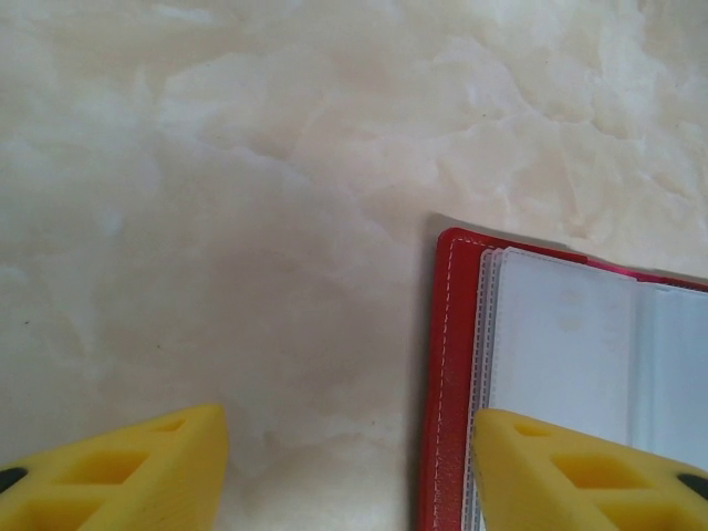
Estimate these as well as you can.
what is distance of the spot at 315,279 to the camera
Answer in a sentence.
From the lens, the spot at 315,279 is about 11.4 cm away.

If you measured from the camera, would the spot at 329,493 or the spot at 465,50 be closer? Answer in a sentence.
Out of the spot at 329,493 and the spot at 465,50, closest to the camera is the spot at 329,493.

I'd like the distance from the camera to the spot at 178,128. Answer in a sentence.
From the viewpoint of this photo, the spot at 178,128 is 10.5 cm away.

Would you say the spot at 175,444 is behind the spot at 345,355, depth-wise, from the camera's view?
no

